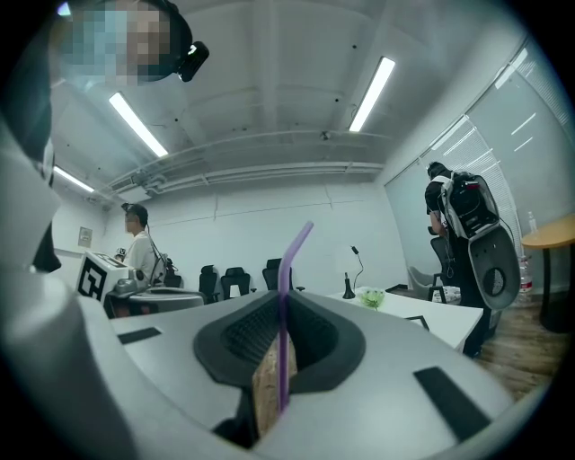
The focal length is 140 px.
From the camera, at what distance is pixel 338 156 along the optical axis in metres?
3.03

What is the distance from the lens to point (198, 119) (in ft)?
6.32

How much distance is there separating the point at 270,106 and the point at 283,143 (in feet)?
2.46

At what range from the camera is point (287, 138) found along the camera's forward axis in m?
2.61

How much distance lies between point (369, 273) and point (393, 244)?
93.4 centimetres

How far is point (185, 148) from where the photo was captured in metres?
2.36

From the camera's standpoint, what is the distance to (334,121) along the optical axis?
7.999ft

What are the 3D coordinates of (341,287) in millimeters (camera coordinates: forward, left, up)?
(2408, -1048, -1170)

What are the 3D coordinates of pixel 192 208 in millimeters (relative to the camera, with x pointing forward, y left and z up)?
(2676, 2142, 406)

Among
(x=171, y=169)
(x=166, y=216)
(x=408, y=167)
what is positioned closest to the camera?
(x=408, y=167)

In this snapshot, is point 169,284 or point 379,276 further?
point 379,276

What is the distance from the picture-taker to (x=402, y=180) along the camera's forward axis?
7.266 feet

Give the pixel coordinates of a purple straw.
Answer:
[283,269]

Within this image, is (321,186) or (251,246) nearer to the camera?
(251,246)

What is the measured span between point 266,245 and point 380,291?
2112mm

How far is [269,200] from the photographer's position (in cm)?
282.2

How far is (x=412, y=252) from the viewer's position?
2.16 metres

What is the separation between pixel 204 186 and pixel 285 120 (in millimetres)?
2350
